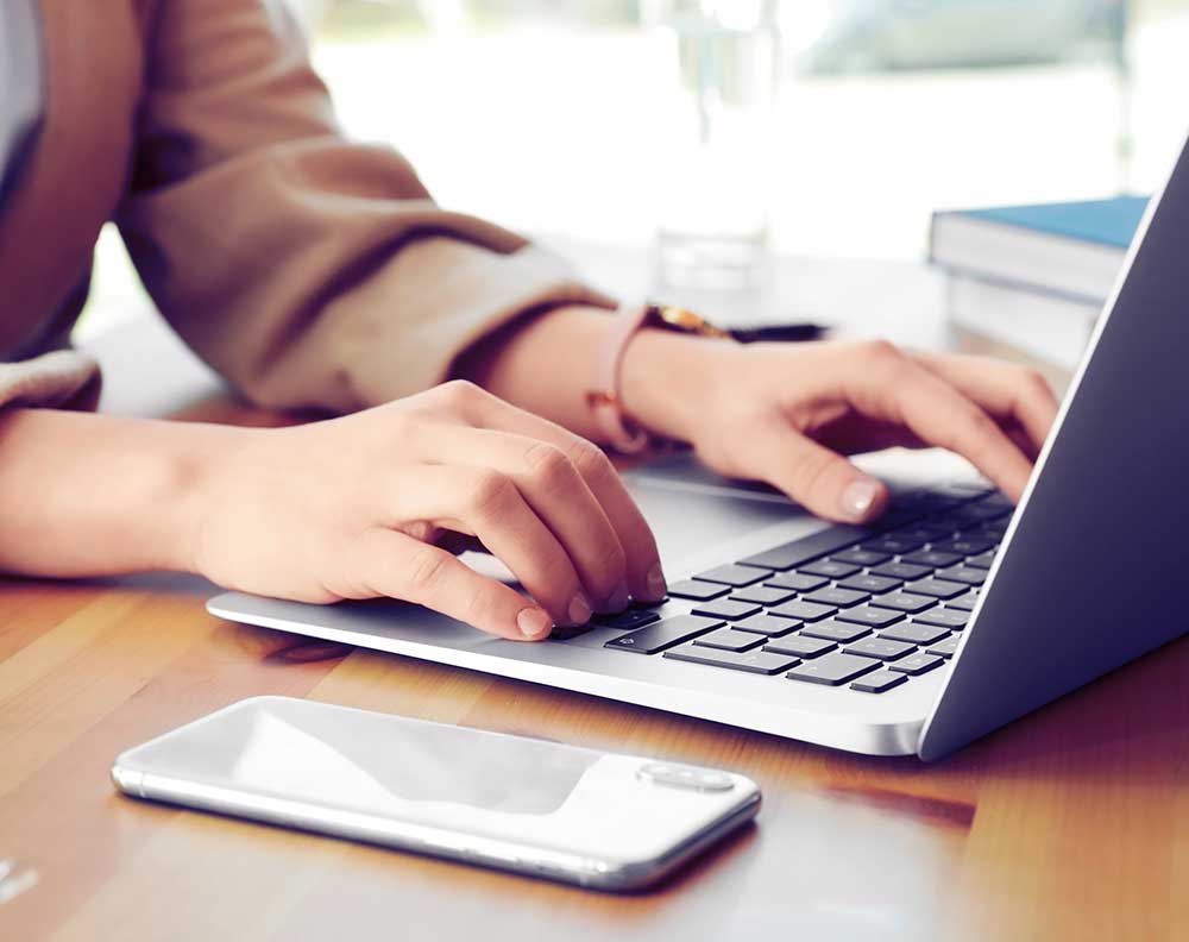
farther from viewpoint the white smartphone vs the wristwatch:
The wristwatch.
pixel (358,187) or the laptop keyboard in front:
The laptop keyboard.
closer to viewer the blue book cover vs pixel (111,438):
Pixel (111,438).
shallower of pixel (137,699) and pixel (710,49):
Pixel (137,699).
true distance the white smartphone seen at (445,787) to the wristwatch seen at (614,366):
365 millimetres.
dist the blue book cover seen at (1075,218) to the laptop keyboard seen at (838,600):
419 millimetres.
